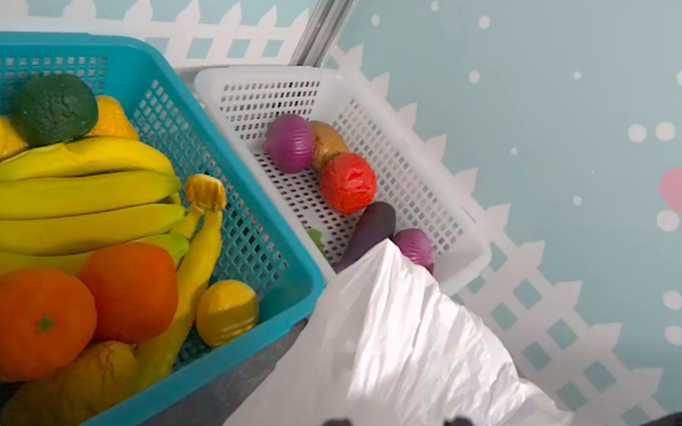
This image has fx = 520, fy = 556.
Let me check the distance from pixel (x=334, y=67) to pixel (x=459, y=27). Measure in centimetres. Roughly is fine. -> Somewhere around 22 cm.
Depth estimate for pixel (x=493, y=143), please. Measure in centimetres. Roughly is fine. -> Roughly 64 cm.
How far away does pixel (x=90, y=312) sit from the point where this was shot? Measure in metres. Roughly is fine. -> Pixel (x=90, y=312) sits about 0.38 m away.
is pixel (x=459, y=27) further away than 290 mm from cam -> Yes
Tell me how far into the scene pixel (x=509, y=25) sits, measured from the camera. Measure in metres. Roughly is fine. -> 0.59 m from the camera.
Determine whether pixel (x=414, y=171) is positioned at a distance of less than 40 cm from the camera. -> No
